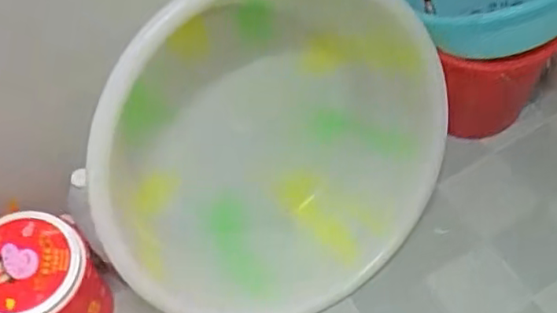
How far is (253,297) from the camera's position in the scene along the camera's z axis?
1148mm

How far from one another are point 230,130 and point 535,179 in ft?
2.160

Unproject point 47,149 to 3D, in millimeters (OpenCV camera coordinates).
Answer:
(-413, -11, 1149)

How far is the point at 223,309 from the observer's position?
109.3cm

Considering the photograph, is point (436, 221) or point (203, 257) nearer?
point (203, 257)

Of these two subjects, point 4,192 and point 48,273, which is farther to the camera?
point 4,192

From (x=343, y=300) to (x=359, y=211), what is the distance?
0.178 metres

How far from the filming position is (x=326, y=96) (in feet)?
3.829

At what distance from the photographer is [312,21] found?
1.011 meters

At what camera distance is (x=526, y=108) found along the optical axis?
54.39 inches

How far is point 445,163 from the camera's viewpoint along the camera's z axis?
1.289 m

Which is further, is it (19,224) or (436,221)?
(436,221)

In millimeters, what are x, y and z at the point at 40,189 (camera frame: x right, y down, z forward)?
(-443, 63, 1193)

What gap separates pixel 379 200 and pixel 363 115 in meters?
0.176

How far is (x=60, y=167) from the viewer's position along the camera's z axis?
3.832ft

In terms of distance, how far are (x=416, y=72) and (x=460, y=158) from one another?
0.264m

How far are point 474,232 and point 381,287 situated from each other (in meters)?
0.225

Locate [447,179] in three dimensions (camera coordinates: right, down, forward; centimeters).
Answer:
(35.2, 4.8, 129.0)

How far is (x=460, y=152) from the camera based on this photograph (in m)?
1.327

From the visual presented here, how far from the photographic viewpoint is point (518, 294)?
1180mm

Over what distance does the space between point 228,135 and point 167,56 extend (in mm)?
213
